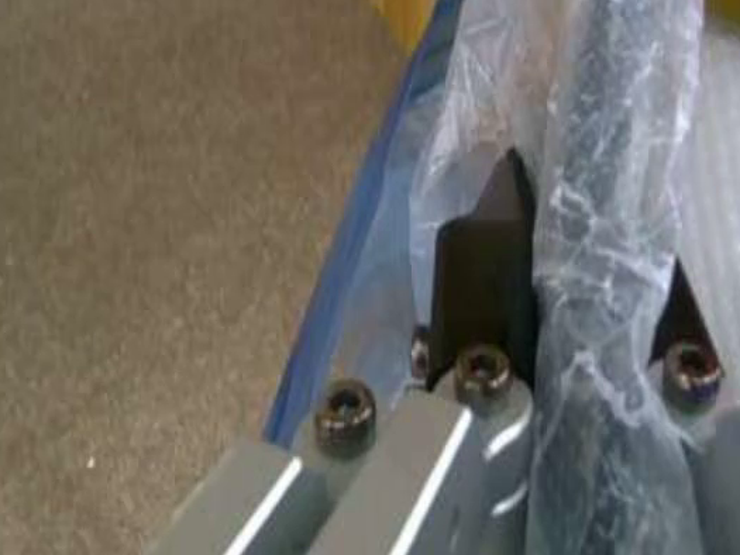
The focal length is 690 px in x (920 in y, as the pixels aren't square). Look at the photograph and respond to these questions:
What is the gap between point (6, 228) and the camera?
1.752 feet

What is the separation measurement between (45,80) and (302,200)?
0.235 m

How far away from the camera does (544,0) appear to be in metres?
0.104

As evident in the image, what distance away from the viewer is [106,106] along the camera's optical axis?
23.05 inches

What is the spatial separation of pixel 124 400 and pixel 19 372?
7.1 centimetres

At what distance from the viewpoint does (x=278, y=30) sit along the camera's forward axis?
0.625 metres

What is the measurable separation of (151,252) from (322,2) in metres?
0.242

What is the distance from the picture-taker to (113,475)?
44.6 cm

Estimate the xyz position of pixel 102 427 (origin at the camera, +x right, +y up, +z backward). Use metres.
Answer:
(-0.162, -0.068, -0.461)

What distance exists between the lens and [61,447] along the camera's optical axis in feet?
1.498

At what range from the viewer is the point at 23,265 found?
51.8 centimetres

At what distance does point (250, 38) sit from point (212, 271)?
18.9 centimetres

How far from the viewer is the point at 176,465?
0.447 meters

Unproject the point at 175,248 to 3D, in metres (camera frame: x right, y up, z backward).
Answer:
(-0.136, 0.017, -0.521)

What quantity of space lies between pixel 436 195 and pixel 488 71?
0.019 m

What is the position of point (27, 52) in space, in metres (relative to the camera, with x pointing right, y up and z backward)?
(-0.283, 0.143, -0.617)

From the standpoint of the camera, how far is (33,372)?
48.0 centimetres

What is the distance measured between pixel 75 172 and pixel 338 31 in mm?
230
